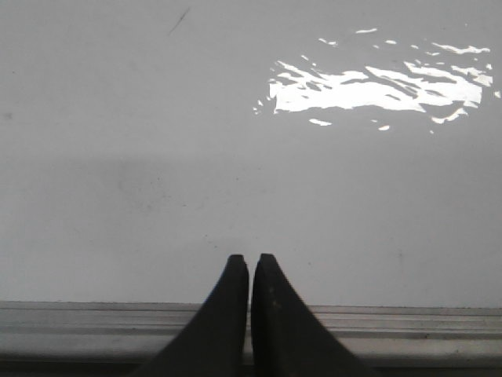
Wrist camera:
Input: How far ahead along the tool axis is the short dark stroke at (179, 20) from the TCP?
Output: Approx. 0.109 metres.
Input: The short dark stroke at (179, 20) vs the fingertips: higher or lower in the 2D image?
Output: Higher.
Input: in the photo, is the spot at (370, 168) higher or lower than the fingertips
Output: Higher.
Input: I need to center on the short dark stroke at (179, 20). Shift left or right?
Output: Left.
